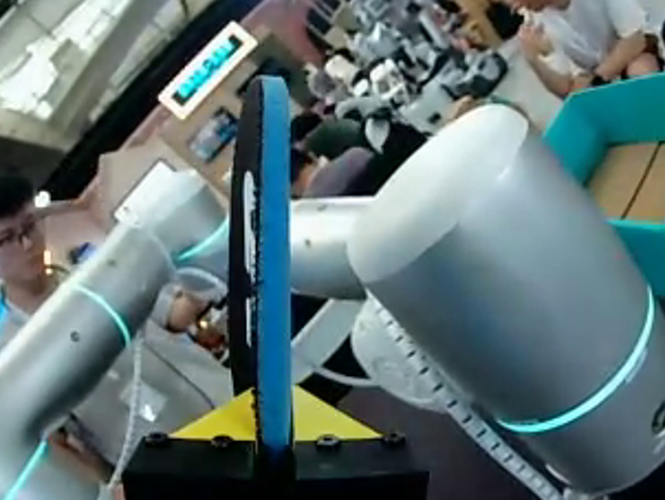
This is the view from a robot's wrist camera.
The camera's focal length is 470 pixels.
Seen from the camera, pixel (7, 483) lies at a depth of 10 in.
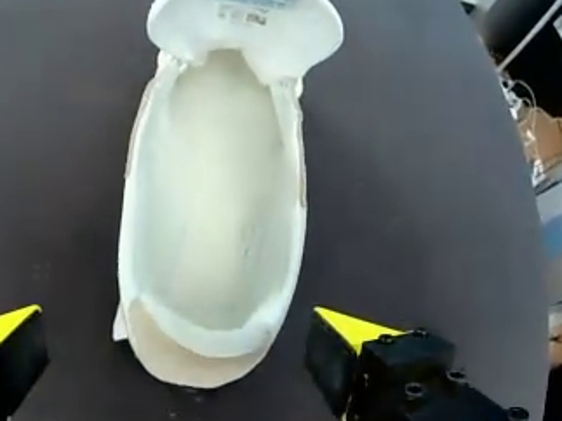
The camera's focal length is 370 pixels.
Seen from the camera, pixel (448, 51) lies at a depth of 16 in.
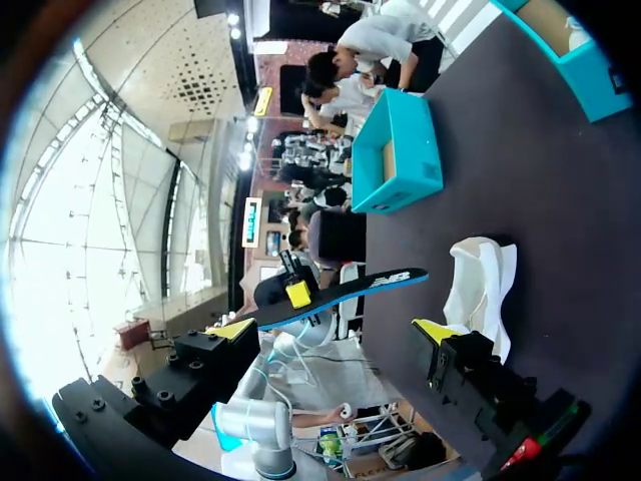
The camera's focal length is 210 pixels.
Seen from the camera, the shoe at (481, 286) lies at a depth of 11 in.
